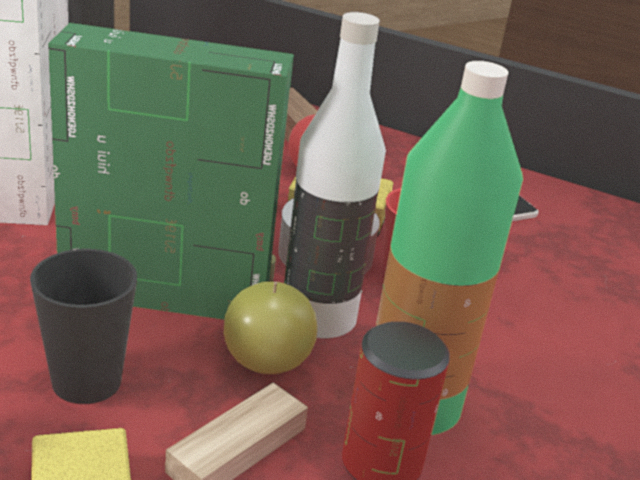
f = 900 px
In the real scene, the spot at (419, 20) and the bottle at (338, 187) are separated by 4165 mm, point to point.
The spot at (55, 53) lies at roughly 739 mm from the camera.
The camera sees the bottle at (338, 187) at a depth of 775 mm.
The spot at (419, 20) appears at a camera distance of 4755 mm.
